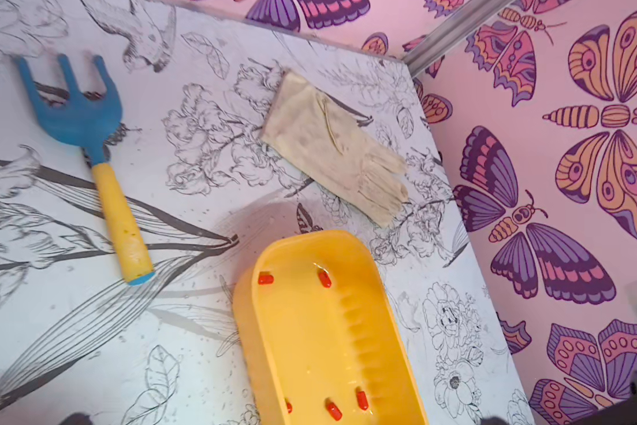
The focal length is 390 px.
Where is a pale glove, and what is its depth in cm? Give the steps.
Location: (315, 135)
Edge pixels: (272, 102), (405, 201)
Apparent size = √((405 − 272)² + (201 − 102)²) = 166 px
Physical size ≈ 24.4 cm
Distance = focal length × physical size ÷ apparent size = 390 × 24.4 ÷ 166 = 57.3 cm
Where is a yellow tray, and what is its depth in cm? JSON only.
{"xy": [319, 337], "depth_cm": 43.6}
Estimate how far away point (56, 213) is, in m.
0.325
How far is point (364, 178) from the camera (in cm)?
56.0
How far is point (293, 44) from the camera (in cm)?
57.9
